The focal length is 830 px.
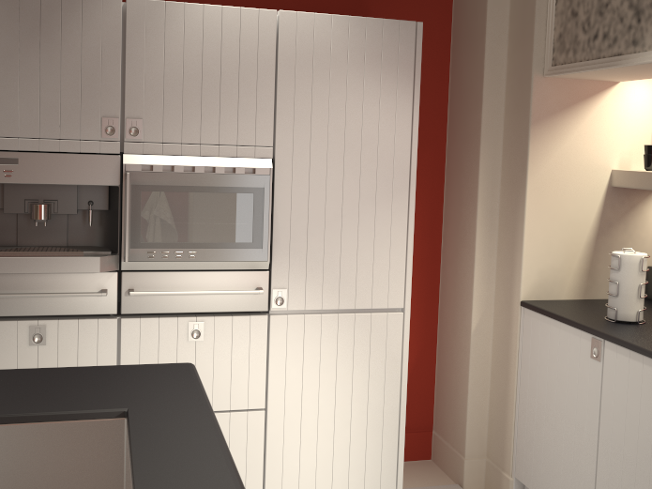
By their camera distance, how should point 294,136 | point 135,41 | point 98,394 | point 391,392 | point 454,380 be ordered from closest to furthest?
point 98,394
point 135,41
point 294,136
point 391,392
point 454,380

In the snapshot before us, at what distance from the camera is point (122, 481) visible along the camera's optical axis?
213 centimetres

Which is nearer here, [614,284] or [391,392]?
[614,284]

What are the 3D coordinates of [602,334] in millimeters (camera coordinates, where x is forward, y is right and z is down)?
(3296, 1098, 357)

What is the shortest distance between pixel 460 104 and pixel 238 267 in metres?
1.57

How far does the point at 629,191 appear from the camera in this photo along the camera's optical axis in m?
4.04

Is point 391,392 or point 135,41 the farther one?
point 391,392

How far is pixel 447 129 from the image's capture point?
177 inches

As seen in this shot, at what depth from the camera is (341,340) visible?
371 cm

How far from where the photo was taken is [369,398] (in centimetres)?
378

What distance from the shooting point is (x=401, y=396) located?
3828mm

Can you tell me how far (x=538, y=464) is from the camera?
381cm

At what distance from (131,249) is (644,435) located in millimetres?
2102

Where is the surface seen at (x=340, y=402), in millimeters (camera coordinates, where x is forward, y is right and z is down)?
(3745, 63, 703)

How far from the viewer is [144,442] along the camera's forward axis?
1892 millimetres

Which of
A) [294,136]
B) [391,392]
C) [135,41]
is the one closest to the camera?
[135,41]

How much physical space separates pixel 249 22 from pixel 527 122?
1.39 metres

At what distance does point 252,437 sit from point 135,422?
170 cm

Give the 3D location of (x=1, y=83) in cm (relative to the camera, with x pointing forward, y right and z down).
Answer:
(322, -125, -62)

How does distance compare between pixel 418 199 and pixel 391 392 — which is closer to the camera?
pixel 391 392

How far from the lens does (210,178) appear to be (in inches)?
136

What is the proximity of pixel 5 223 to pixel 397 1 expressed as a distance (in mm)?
2255

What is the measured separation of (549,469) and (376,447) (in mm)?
772
